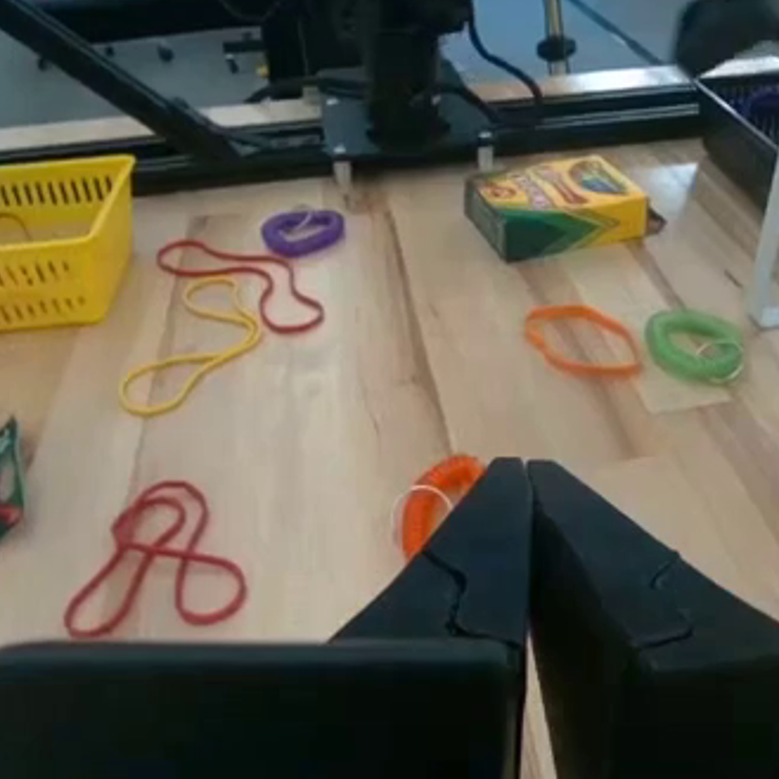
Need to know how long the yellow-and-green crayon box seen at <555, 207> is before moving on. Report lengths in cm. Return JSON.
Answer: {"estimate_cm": 10.4}
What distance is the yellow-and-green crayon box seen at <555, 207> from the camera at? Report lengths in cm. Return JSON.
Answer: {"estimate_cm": 46.2}
